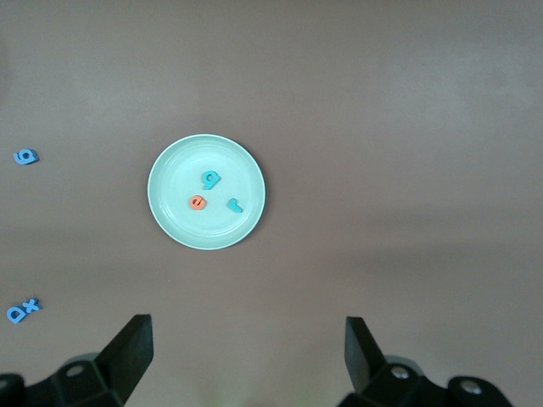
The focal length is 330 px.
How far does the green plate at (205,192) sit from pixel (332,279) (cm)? 28.1 cm
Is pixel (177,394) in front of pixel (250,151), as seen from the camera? No
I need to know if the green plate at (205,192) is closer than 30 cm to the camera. No
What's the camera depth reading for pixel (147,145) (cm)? 56.5 cm
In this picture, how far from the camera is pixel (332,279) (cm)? 61.1 cm
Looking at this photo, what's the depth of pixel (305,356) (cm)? 64.2 cm
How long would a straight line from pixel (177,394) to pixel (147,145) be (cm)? 49.7 cm
